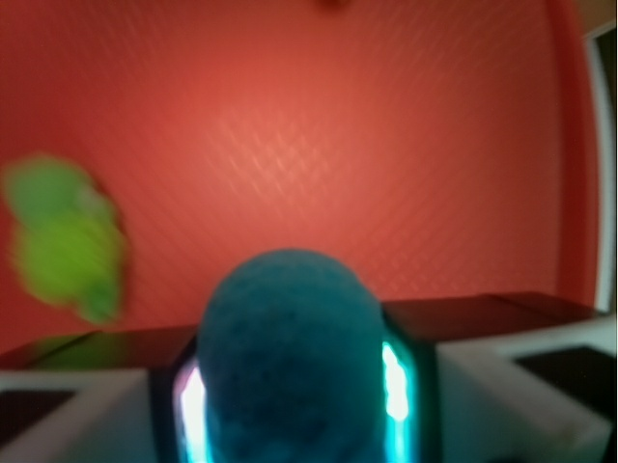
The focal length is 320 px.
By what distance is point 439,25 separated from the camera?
170 millimetres

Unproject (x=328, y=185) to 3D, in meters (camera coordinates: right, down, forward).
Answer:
(0.019, -0.027, 0.171)

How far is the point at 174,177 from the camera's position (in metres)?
0.165

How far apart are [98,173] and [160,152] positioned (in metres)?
0.035

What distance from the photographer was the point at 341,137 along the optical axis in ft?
0.561

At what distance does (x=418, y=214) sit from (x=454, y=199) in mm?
23

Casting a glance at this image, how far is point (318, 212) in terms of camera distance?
0.562 ft

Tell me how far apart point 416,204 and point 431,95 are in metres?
0.062

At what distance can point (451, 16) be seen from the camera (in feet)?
0.555

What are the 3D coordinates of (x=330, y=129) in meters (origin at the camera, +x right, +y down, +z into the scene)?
(0.020, -0.057, 0.171)

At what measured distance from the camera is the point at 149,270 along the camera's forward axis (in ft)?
0.543

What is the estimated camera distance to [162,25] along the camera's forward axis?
0.530 ft

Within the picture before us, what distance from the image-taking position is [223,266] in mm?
168

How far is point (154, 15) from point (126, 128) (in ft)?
0.207

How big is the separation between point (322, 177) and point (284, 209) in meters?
0.026

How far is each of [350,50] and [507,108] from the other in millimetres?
96

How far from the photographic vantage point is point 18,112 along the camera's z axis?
0.156 meters

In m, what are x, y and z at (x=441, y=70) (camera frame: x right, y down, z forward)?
(0.083, -0.093, 0.173)
